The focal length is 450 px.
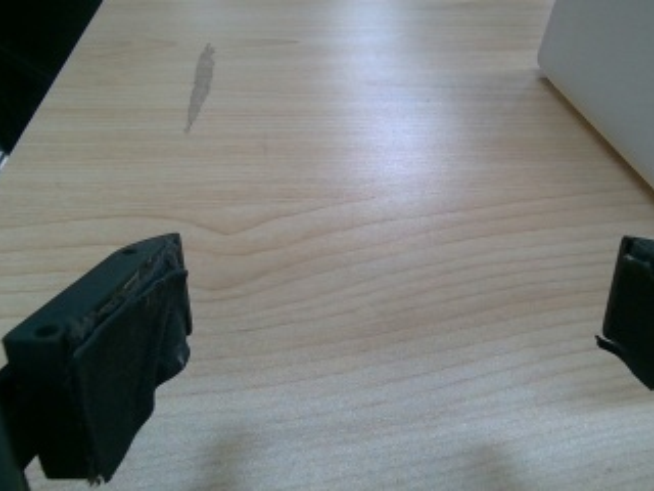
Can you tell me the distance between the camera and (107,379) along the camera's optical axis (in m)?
0.065

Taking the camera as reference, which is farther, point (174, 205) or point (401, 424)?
point (174, 205)

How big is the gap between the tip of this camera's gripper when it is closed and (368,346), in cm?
2.9

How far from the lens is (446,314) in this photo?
13.9 cm

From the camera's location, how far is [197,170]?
18.6cm

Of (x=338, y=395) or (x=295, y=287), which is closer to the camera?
(x=338, y=395)

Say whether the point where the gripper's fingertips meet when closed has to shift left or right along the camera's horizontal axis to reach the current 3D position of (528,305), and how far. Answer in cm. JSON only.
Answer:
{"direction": "right", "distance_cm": 5.0}

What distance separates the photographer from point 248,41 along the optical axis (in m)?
0.270

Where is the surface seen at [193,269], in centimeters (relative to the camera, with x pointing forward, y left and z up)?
(15.1, 4.4, -0.8)

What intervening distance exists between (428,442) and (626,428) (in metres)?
0.055

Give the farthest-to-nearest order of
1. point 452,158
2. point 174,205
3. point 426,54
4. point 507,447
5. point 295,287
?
1. point 426,54
2. point 452,158
3. point 174,205
4. point 295,287
5. point 507,447

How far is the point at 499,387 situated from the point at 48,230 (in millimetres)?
159

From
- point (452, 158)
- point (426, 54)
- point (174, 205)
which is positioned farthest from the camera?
point (426, 54)

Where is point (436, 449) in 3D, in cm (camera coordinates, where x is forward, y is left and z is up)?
(11.1, -2.8, -5.2)

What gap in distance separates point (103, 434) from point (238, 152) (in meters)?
0.147

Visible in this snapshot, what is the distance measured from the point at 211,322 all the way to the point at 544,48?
228mm

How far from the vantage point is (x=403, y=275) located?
0.150 meters

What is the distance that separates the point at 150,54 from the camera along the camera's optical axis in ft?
0.843

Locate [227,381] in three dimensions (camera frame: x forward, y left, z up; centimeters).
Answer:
(12.3, 2.7, -3.7)

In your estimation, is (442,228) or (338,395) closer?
(338,395)

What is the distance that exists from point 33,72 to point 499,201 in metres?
1.172

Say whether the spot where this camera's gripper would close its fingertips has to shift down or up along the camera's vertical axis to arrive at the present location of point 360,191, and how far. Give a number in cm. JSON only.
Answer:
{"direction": "up", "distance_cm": 2.9}

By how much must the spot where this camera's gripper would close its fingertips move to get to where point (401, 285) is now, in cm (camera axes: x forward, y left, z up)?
(3.4, -0.9, -0.6)

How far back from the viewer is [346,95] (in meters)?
0.230

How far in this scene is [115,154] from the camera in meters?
0.193

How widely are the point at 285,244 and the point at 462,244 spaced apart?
0.064m

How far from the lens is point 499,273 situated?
0.151 meters
